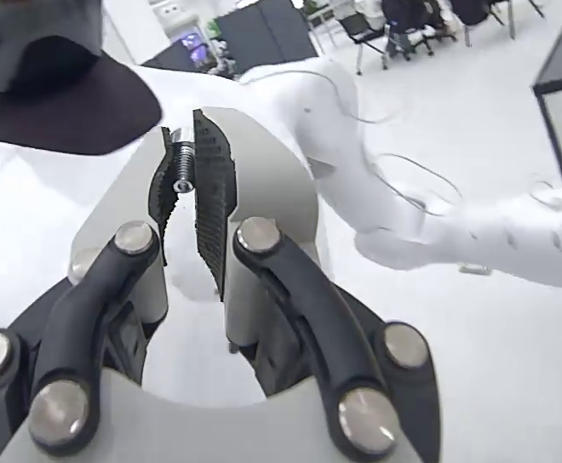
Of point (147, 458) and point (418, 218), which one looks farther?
point (418, 218)

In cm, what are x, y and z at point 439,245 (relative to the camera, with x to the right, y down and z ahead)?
(20.0, 1.8, 57.6)

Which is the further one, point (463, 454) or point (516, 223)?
point (463, 454)

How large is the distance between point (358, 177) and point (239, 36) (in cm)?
324.2

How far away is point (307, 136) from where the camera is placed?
1.398 feet

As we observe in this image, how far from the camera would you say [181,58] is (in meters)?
3.096

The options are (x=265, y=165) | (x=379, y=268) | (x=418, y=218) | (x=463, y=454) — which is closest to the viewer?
(x=265, y=165)

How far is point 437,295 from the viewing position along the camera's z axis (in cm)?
162.0

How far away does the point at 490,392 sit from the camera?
1.258m

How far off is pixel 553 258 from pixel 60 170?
0.478m

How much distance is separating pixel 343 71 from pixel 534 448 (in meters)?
1.075

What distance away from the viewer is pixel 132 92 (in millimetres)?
287

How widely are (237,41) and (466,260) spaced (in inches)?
128.79

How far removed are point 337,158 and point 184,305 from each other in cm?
29.5

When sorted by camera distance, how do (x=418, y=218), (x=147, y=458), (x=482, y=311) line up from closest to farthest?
(x=147, y=458), (x=418, y=218), (x=482, y=311)

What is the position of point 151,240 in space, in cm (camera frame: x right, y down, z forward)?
(-2.8, 0.2, 8.5)

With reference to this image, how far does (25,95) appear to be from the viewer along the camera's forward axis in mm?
267

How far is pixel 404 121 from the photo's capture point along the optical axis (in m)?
3.112

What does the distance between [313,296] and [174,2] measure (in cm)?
625.9

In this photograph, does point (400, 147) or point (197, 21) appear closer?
point (400, 147)

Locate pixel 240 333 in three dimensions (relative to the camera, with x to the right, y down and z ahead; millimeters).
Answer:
(-10, 23, 99)

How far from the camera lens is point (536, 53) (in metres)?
2.970

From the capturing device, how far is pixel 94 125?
10.34 inches
